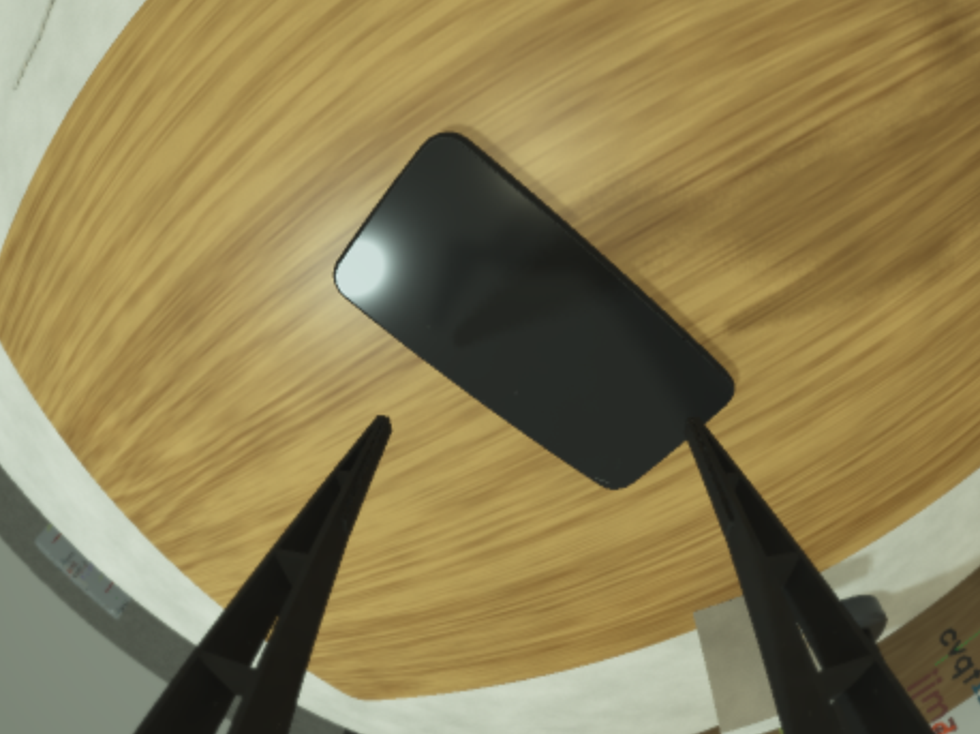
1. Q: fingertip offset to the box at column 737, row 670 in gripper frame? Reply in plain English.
Measured from the fingertips in the gripper frame, the box lies 107 mm to the right, 170 mm down and 8 mm back.
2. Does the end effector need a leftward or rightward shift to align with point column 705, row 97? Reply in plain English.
The side of the gripper that point column 705, row 97 is on is the right.
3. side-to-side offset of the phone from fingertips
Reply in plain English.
The off-center distance of the phone from the gripper centerline is 4 mm to the left.
